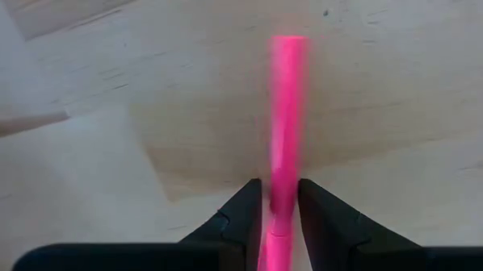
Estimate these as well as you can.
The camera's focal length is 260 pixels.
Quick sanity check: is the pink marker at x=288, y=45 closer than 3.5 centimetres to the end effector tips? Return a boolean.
False

